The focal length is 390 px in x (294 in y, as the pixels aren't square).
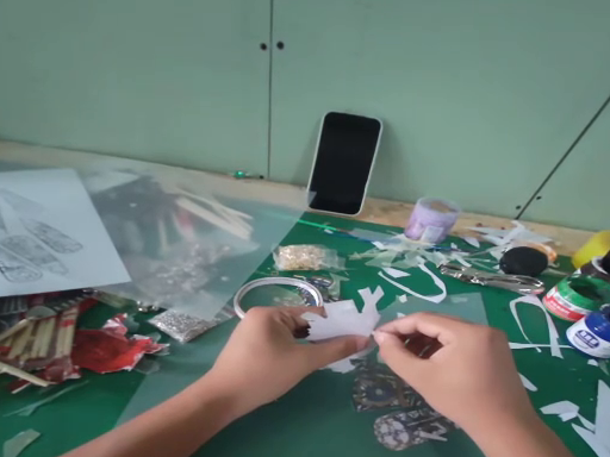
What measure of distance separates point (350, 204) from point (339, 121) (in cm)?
12.9

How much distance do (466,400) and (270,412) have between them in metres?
0.15

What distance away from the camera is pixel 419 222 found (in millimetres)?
503

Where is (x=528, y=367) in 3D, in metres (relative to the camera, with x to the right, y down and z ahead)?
(0.213, 0.170, 0.321)

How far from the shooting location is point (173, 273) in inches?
15.39

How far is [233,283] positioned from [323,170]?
0.26 metres

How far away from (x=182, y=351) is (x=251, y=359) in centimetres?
10.5

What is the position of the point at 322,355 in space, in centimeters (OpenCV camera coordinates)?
(1.1, 11.0, 23.9)

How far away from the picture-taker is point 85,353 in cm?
30.0

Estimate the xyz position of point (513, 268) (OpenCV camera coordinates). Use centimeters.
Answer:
(25.6, 6.2, 46.0)

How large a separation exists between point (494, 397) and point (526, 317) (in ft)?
0.79

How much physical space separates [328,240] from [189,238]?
0.528 feet

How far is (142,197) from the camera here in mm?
514

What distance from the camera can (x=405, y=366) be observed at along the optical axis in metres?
0.22

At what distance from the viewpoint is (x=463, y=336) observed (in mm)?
213

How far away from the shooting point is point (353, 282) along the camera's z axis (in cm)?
41.8

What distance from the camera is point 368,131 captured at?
1.811ft

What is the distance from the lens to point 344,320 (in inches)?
9.95
